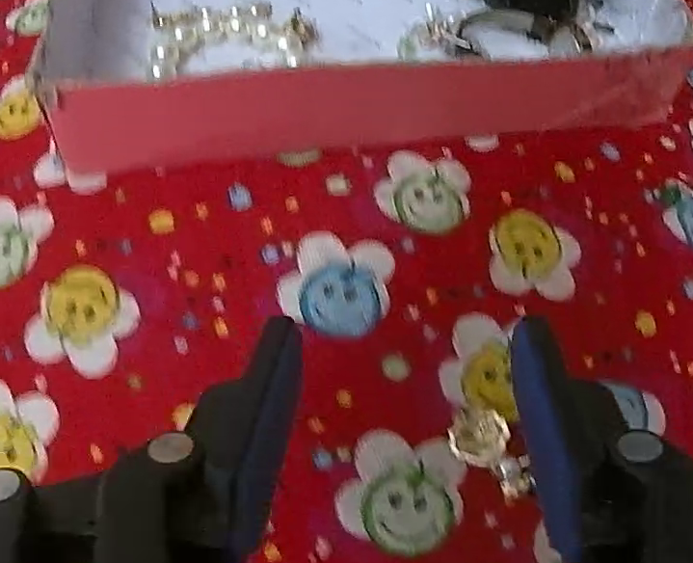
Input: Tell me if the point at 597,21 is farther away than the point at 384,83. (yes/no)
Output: Yes
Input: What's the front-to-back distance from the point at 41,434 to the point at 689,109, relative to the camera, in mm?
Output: 98 millimeters
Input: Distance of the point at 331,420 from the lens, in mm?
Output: 178 millimeters
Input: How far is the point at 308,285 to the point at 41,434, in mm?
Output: 102 millimeters
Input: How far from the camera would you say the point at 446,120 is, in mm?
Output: 222 millimeters
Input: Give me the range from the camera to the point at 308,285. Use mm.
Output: 199 millimeters
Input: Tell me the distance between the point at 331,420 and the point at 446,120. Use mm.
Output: 122 millimeters
